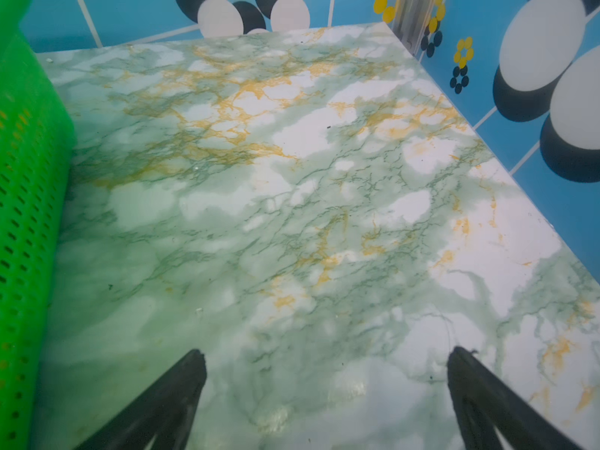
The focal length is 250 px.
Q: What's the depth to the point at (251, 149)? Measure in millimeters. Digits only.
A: 226
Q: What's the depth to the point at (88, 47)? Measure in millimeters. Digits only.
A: 324
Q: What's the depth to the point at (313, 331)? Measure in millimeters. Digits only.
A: 155
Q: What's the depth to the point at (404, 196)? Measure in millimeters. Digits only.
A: 201
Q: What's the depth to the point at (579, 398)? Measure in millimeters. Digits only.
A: 132
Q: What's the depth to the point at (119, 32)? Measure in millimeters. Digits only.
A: 319
